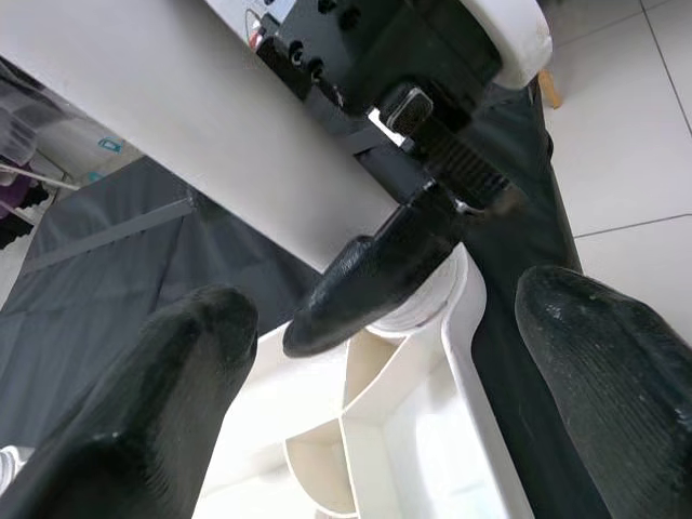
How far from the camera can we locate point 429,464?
0.678 feet

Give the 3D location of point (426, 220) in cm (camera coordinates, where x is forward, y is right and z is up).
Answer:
(13.3, 2.3, 1.2)

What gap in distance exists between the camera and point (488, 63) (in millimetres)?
110

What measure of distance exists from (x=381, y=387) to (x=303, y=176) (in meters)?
0.11

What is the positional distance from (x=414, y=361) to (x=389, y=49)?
5.78 inches

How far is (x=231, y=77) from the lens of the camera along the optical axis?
132mm

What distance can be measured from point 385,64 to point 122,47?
0.239 feet

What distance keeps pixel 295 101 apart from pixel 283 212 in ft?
0.12

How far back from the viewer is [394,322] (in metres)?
0.19

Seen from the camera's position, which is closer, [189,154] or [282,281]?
[189,154]

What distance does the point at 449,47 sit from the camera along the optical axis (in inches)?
4.20

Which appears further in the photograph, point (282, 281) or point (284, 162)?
point (282, 281)

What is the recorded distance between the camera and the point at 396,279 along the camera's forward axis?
14.1 cm

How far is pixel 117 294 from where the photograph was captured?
0.49 m

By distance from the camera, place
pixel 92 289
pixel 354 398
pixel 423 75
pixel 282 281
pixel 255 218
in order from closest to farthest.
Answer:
pixel 423 75
pixel 255 218
pixel 354 398
pixel 282 281
pixel 92 289

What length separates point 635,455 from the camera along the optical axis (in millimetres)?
62

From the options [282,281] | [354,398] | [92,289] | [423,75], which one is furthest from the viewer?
[92,289]

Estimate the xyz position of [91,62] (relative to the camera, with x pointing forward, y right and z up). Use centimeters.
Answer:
(12.0, -7.2, 5.4)

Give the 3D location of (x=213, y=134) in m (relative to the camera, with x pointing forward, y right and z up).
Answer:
(0.136, -0.043, 0.039)

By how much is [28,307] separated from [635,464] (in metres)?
0.75

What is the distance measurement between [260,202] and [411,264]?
0.184ft

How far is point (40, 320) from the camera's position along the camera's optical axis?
22.29 inches

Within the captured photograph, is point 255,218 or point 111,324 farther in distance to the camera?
point 111,324
